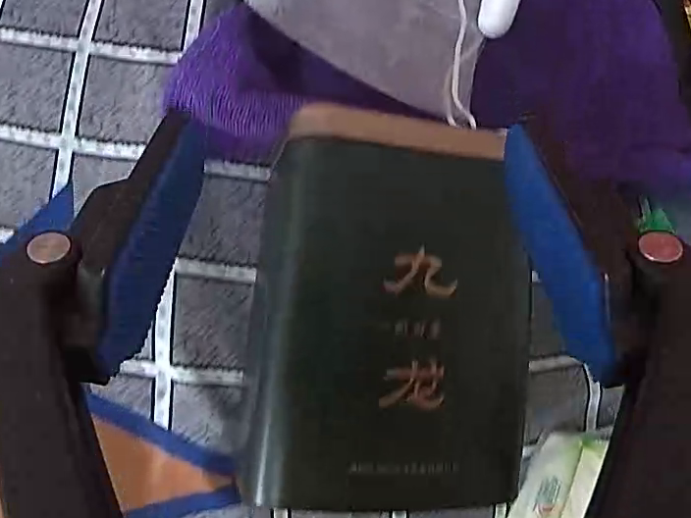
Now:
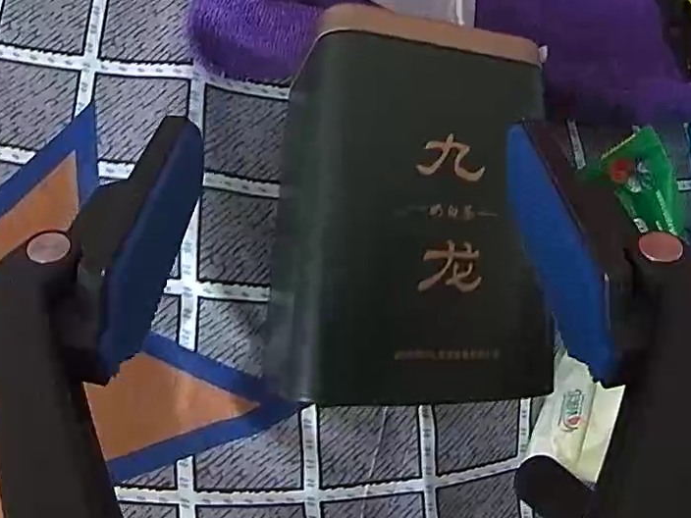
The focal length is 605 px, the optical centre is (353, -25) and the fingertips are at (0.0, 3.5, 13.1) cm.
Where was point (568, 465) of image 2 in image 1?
out of view
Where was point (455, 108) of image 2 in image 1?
[430, 219]
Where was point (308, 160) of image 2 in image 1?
[278, 262]
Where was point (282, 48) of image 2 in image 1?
[258, 136]
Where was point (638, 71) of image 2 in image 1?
[650, 139]
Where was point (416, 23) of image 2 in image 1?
[393, 122]
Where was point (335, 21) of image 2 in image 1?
[306, 124]
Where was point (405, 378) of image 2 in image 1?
[361, 489]
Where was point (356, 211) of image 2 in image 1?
[320, 324]
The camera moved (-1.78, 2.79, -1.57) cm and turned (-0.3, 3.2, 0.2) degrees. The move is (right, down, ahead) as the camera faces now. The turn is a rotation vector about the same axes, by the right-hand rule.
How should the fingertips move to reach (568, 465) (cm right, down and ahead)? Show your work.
Match in image 1: out of view, so can't triangulate
Depth ≈ 15.4 cm
Right of the camera ≈ 7.8 cm
Down from the camera ≈ 17.8 cm
From the fingertips = (right, down, depth) - fingertips = (7.8, 17.8, 15.4) - (0.0, 3.5, 13.1) = (7.8, 14.3, 2.3) cm
Would the fingertips close on that exact spot? no
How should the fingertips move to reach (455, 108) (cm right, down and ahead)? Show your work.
Match in image 1: (430, 219)
Lens distortion: too large to triangulate
Depth ≈ 17.8 cm
Right of the camera = (x - centre x) * depth / focal length = (455 - 353) * 17.8 / 605 = 3.0 cm
Down from the camera = (y - centre y) * depth / focal length = (108 - (-25)) * 17.8 / 605 = 3.9 cm
From the fingertips = (right, down, depth) - fingertips = (3.0, 3.9, 17.8) - (0.0, 3.5, 13.1) = (3.0, 0.4, 4.7) cm
Would the fingertips close on that exact spot? no
